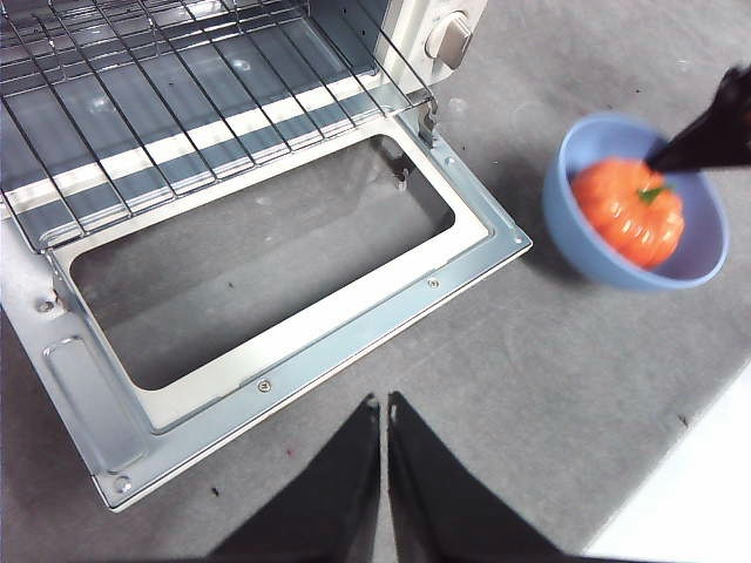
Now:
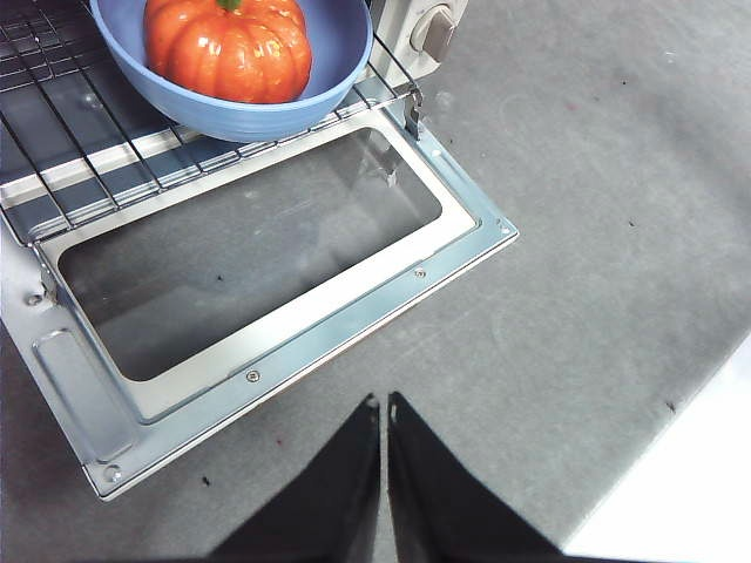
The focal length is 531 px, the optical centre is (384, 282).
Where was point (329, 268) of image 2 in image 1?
[341, 276]
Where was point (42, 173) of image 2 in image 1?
[55, 177]
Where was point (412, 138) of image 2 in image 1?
[426, 146]
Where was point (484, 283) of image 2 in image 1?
[495, 292]
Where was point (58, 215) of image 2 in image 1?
[70, 220]
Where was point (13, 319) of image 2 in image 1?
[24, 326]
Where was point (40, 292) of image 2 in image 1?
[51, 299]
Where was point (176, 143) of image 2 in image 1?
[190, 149]
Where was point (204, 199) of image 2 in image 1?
[216, 206]
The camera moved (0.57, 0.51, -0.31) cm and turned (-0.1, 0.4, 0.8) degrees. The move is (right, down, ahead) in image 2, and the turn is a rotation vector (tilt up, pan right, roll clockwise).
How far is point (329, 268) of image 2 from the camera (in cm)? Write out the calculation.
Match in image 1: (341, 276)
Lens distortion: small
With the camera's turn undone = (341, 276) rotated by (0.1, -0.4, -0.8) degrees = (337, 276)
Shift in x = 337 - 329 = 8 px, too small to triangulate
Depth by eye ≈ 37.0 cm
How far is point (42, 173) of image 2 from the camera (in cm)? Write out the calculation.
Match in image 1: (55, 177)
Lens distortion: small
With the camera's turn undone = (55, 177) rotated by (0.1, -0.4, -0.8) degrees = (48, 180)
Shift in y = 180 - 173 = 7 px, too small to triangulate
Depth by eye ≈ 29.4 cm
